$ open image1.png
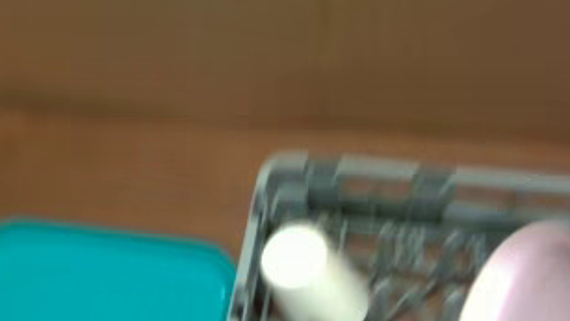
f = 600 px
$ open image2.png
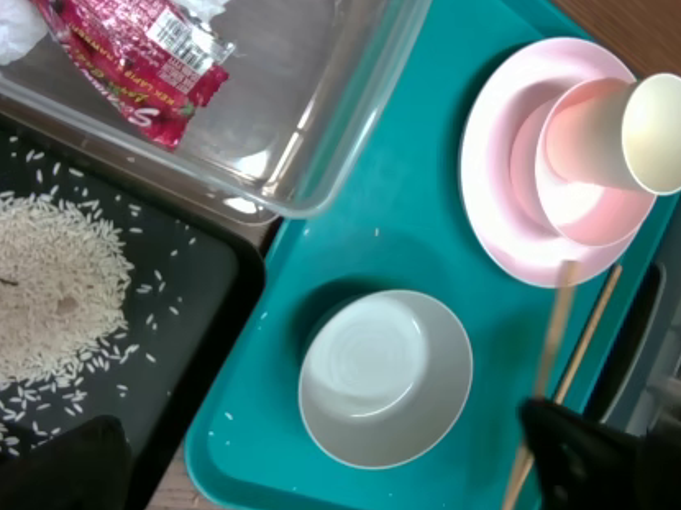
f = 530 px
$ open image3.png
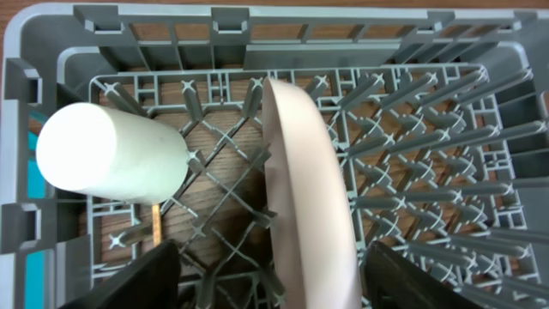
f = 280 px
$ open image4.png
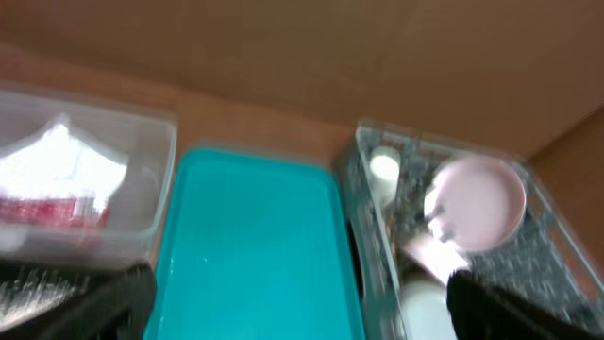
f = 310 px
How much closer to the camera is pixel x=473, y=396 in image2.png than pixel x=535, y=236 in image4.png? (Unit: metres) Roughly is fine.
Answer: 0.28
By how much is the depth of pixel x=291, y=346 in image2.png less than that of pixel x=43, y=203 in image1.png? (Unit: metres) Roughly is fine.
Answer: 0.32
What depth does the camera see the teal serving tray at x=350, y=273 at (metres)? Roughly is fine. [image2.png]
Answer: 0.37
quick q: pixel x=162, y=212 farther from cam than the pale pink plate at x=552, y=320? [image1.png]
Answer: yep
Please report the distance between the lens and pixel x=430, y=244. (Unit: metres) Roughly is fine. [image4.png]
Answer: 0.48
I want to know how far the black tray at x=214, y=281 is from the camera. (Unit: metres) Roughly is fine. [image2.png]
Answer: 0.35
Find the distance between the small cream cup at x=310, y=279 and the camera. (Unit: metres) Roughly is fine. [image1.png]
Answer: 0.48
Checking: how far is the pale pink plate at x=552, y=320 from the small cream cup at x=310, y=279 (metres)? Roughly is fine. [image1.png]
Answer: 0.17
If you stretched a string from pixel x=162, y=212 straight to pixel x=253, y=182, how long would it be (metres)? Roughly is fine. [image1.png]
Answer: 0.11
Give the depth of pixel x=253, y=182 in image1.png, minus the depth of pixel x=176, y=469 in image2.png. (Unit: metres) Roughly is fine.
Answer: 0.33
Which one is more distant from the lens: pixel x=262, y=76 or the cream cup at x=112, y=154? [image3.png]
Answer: pixel x=262, y=76
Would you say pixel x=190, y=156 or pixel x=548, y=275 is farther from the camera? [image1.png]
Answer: pixel x=190, y=156
